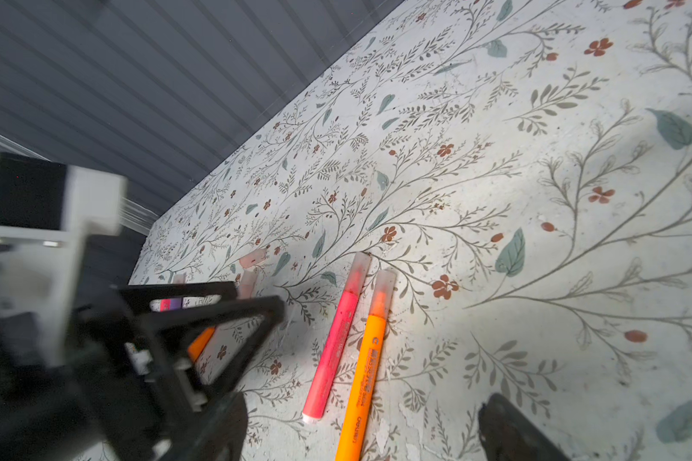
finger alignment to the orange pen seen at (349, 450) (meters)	0.008 left, 0.110 down
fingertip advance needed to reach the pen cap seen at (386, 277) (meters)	0.136
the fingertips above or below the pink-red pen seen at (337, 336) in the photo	below
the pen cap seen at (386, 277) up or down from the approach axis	down
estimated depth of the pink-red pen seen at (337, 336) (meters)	0.238
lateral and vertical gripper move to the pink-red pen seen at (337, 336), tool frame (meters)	0.020 left, 0.082 down
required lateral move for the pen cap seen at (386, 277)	right
